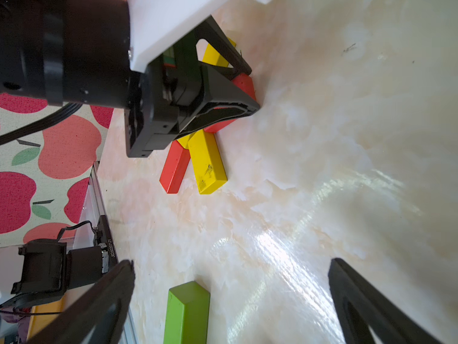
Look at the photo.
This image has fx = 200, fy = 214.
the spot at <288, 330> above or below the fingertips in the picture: below
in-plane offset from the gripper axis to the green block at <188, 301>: 4 cm to the left, 10 cm down
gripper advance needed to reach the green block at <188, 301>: 5 cm
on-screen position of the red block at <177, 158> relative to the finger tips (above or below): above
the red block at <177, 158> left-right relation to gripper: left
